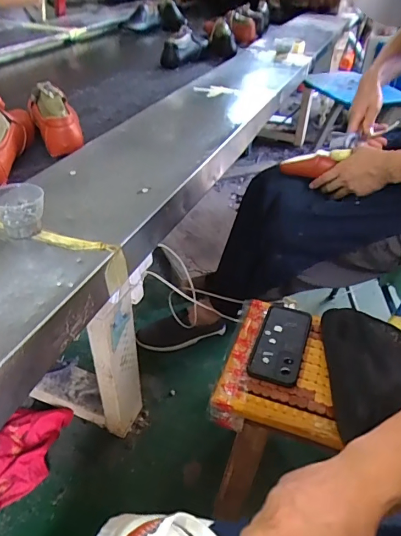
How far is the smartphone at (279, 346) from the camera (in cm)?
72.7
